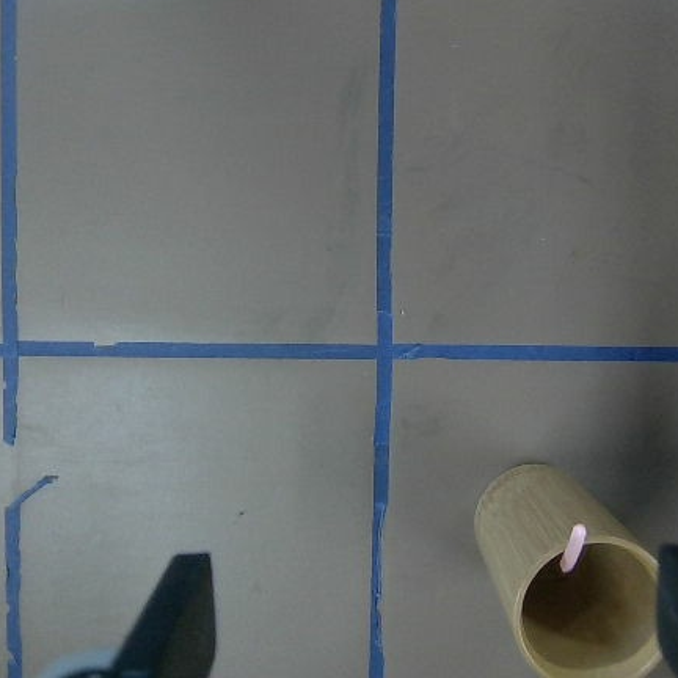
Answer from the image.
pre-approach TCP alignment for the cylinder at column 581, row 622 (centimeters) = 10.8 to the right, 16.0 down
